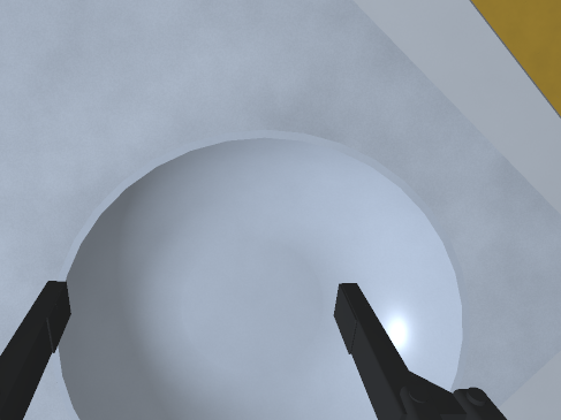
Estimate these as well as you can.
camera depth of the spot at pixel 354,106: 209 mm
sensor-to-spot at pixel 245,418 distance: 217 mm
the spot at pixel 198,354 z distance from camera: 213 mm
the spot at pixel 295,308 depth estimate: 217 mm
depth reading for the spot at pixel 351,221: 204 mm
